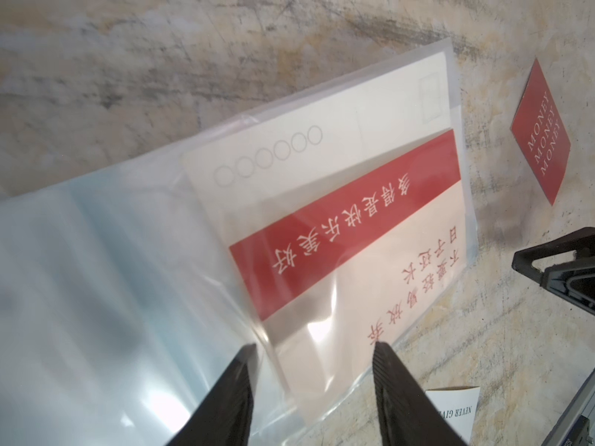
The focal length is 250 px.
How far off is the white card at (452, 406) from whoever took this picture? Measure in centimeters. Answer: 22.2
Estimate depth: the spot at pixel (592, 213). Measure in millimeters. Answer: 365
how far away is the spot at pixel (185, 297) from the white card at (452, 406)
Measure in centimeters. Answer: 25.2
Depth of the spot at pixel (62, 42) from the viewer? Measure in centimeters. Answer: 9.7
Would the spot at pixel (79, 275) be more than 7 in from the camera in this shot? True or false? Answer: False
